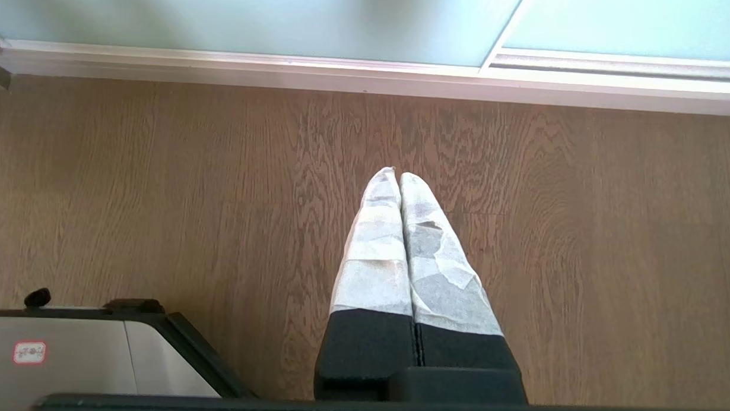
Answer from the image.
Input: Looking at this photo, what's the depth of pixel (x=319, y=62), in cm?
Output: The camera is 68.8 centimeters from pixel (x=319, y=62).
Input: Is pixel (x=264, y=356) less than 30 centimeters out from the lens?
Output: no
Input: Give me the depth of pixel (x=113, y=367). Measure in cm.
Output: The depth is 40.4 centimeters.
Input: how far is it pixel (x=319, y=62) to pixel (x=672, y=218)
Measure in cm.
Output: About 75.0 centimeters.
